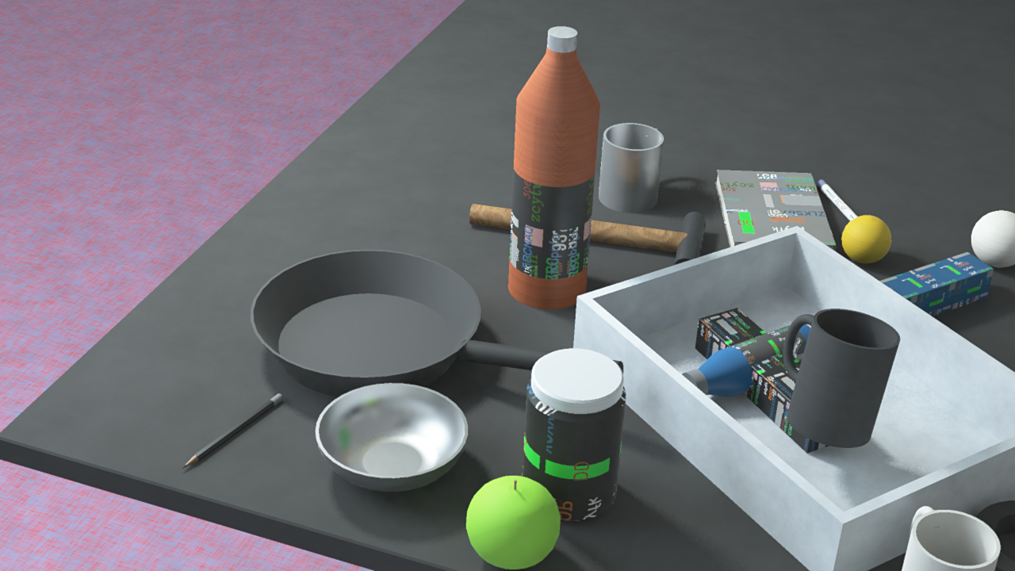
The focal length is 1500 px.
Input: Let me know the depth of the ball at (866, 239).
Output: approximately 5.7 feet
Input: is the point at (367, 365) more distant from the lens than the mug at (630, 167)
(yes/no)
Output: no
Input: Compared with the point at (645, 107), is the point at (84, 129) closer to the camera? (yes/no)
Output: no
